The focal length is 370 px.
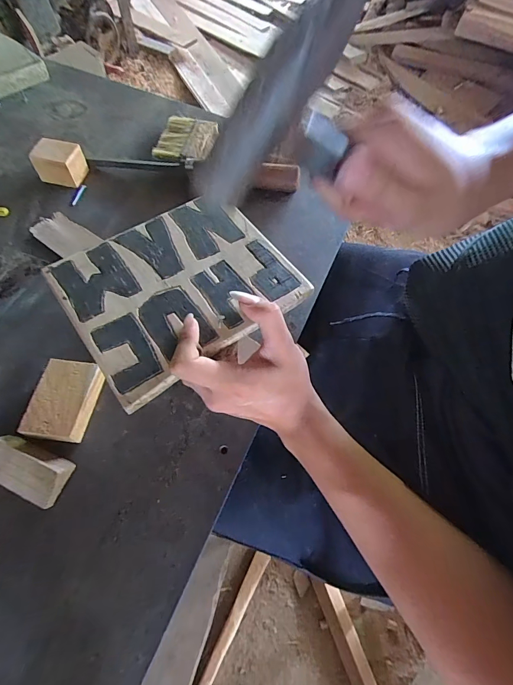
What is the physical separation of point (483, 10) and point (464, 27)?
8.6 cm

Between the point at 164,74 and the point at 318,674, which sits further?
the point at 164,74

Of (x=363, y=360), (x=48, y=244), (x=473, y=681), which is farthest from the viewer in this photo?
(x=48, y=244)

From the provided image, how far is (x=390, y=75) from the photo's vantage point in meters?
2.032

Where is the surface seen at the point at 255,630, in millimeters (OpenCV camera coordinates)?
(-2, 674, 858)

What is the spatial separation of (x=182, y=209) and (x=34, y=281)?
0.650ft

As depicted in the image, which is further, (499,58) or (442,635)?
(499,58)

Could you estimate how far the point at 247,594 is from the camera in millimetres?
879

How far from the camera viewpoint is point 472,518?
0.861ft

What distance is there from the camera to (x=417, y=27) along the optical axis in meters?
2.021

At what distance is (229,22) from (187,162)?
2.369 metres

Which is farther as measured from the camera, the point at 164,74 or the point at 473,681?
the point at 164,74

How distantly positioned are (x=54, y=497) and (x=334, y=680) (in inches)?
34.84

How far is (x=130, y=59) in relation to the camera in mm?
1914

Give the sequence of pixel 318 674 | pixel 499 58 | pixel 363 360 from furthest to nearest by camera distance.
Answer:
pixel 499 58
pixel 318 674
pixel 363 360

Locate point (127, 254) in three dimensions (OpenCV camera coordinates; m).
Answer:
(-0.113, -0.077, 0.319)

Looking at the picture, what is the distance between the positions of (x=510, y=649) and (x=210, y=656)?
86.6 centimetres

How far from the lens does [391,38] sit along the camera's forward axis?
2.047m

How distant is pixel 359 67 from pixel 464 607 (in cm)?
250.6

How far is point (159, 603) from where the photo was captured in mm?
280

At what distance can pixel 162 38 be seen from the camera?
2051 millimetres

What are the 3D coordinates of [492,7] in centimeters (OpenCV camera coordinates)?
(105.6, -149.8, 164.1)

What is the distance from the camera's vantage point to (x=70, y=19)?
1624mm
